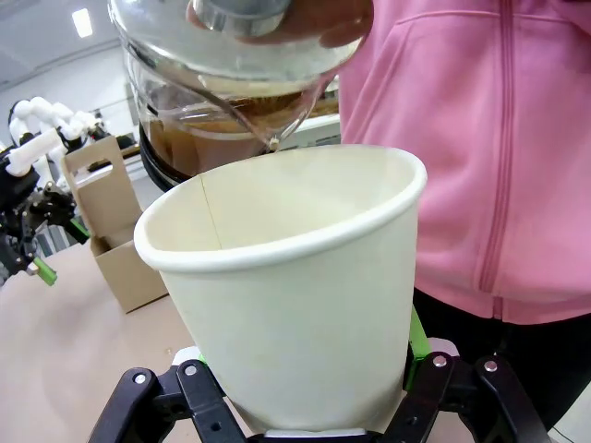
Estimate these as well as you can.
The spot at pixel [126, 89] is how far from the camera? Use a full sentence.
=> The z-distance from the camera to the spot at pixel [126, 89] is 5.200 meters.
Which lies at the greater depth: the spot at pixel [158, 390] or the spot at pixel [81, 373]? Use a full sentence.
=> Of the spot at pixel [158, 390] and the spot at pixel [81, 373], the one farther from the camera is the spot at pixel [81, 373].
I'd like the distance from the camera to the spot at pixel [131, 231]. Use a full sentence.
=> Measured from the camera, the spot at pixel [131, 231] is 0.486 meters away.
